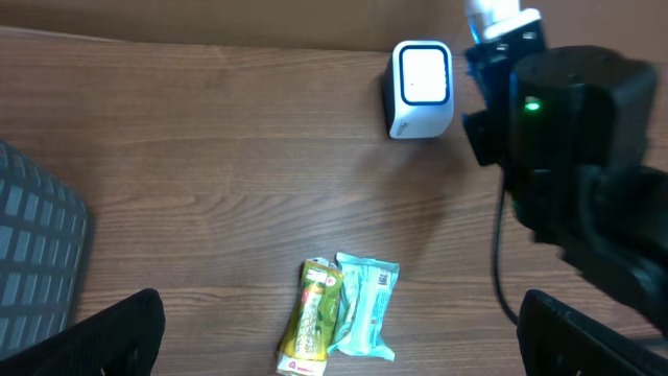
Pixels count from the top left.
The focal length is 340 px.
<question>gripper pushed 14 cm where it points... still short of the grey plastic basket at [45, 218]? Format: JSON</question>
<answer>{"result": true}</answer>
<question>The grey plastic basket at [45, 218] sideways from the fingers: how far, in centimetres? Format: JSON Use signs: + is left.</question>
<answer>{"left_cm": 28.5}</answer>
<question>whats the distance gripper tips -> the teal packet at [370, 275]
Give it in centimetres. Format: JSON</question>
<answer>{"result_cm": 36.2}</answer>
